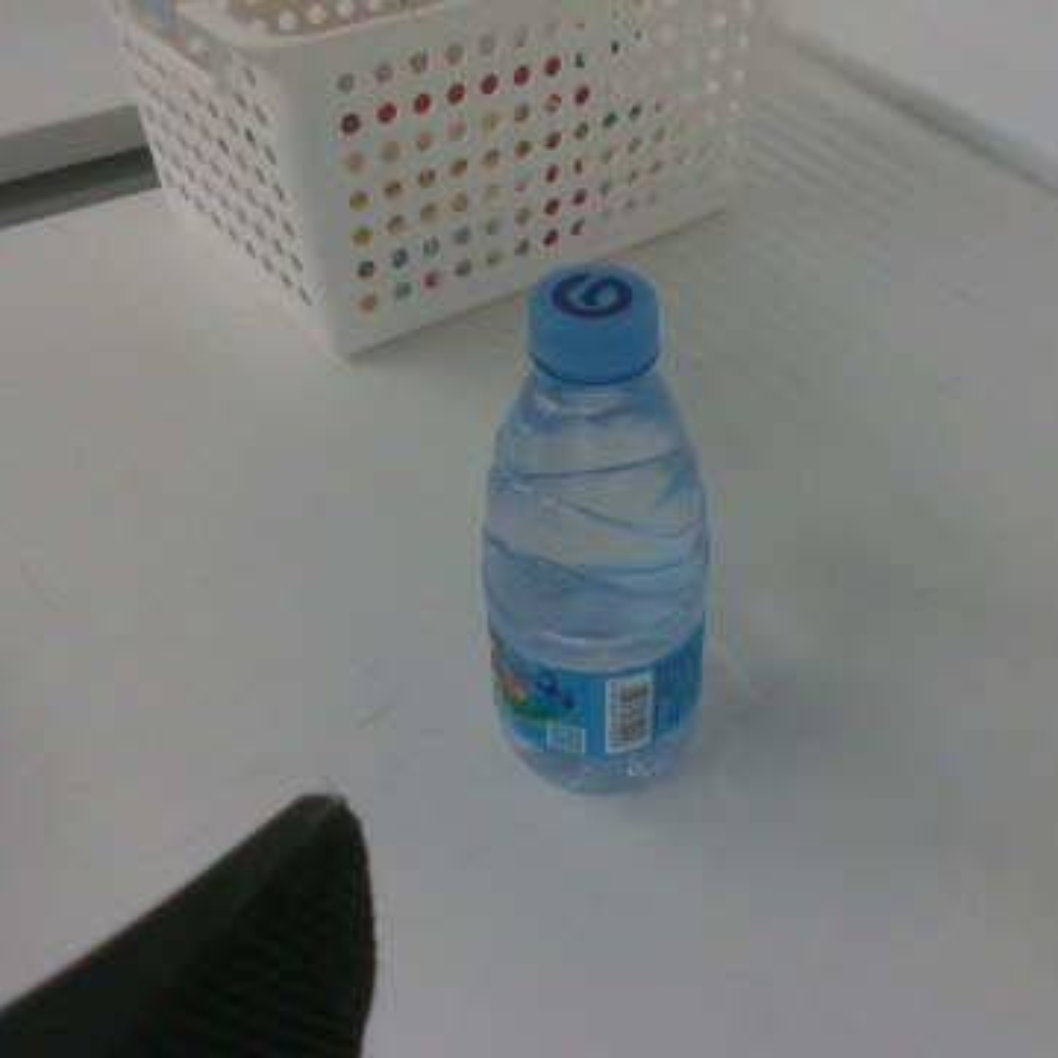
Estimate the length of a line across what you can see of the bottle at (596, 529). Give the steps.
True span ≈ 6.0 cm
Edges: (483, 529), (709, 529)
Span in pixels = 709 − 483 = 226 px
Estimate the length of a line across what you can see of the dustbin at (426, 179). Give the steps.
True span ≈ 27.7 cm
Edges: (160, 179), (739, 179)
Span in pixels = 739 − 160 = 579 px
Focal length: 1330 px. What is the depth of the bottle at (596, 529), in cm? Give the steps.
Depth = focal length × true span ÷ span in pixels = 1330 × 6.0 ÷ 226 = 35.3 cm
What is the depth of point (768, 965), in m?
0.379
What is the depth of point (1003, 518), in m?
0.529
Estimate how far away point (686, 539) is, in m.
0.350
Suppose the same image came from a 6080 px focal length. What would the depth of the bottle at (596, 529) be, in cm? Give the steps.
Depth = focal length × true span ÷ span in pixels = 6080 × 6.0 ÷ 226 = 161.4 cm
